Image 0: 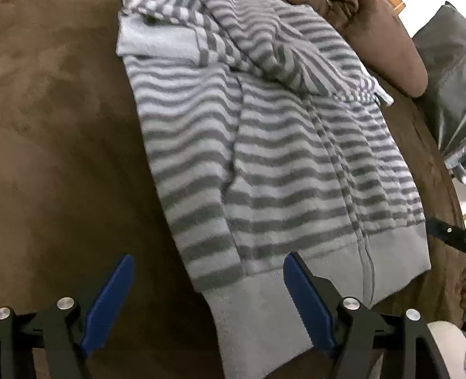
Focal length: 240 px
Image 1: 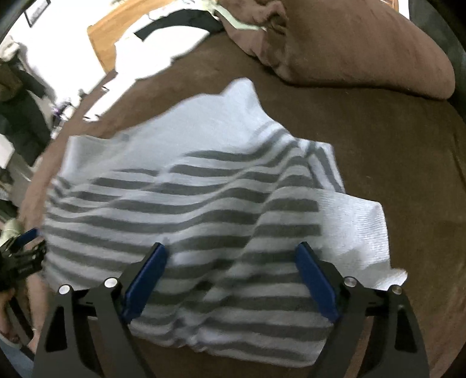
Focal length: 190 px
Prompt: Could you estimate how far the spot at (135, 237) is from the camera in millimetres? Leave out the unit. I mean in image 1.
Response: 122

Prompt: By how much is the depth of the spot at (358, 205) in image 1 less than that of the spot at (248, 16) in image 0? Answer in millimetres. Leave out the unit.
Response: 117

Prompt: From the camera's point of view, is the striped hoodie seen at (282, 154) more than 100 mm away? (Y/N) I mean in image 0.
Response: Y

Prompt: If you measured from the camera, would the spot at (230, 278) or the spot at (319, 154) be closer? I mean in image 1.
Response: spot at (230, 278)

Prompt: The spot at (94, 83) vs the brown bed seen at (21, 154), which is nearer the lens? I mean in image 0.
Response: brown bed seen at (21, 154)

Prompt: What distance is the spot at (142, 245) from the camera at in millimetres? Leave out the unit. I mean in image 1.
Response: 119

